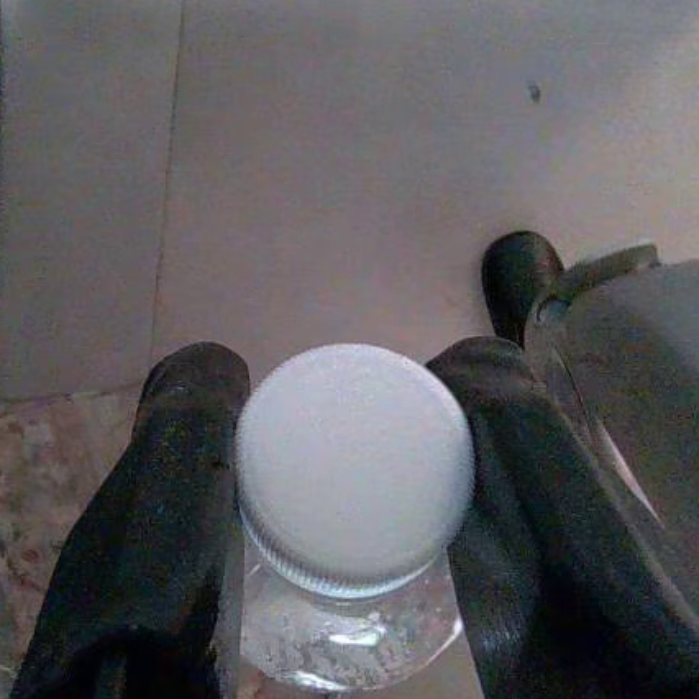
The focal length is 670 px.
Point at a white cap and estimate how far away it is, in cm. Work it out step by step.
Location: (355, 445)
Edge pixels: (355, 345), (355, 596)
Size in the image = 596 - 345 = 251 px
Actual size ≈ 2.9 cm
Distance from the camera = focal length × actual size / size in the image = 670 × 2.9 / 251 = 7.7 cm
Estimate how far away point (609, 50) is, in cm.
59.2
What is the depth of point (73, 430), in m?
0.779
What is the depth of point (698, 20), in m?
0.577
